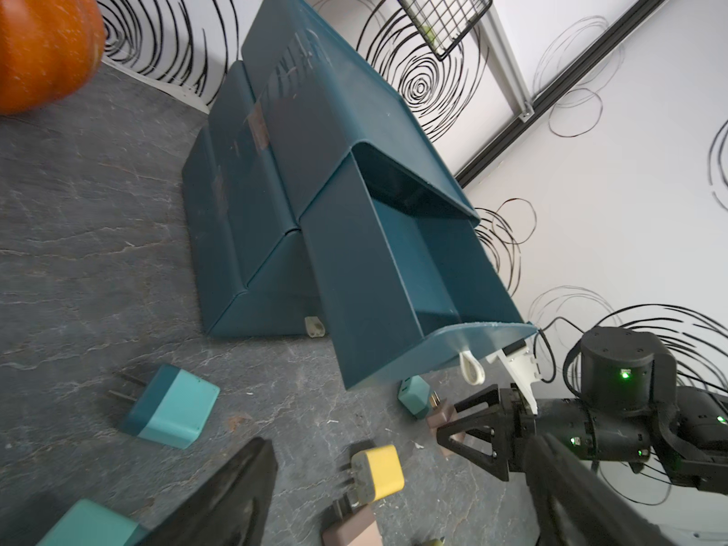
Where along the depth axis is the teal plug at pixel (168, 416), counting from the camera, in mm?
roughly 205mm
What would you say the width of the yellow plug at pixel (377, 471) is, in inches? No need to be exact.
roughly 2in
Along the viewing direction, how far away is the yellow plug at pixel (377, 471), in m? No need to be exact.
roughly 0.30m
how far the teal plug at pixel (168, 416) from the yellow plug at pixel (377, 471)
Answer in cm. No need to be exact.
roughly 19cm
